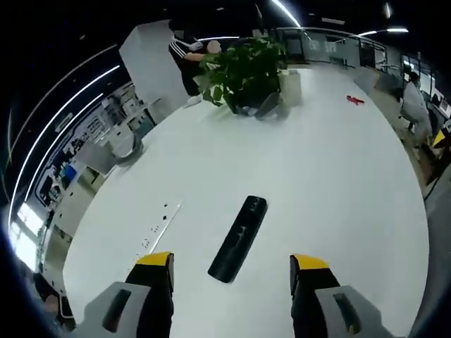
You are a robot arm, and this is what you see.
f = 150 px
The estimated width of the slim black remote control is 40 millimeters.
